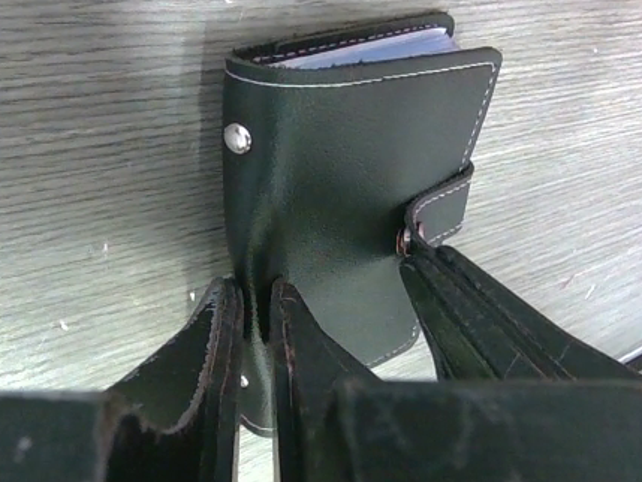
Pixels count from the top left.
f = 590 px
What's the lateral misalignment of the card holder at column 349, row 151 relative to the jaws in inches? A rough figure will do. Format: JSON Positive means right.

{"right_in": 1}

